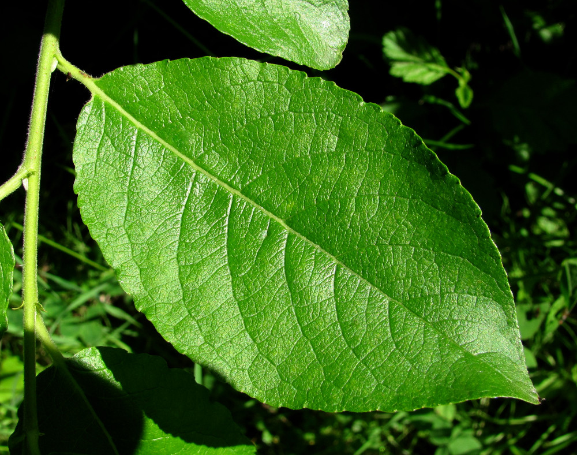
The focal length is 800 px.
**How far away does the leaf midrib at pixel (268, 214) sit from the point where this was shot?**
0.152 m

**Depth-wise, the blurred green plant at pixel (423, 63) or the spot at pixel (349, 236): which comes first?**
the spot at pixel (349, 236)

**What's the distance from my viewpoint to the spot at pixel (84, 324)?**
0.261 m

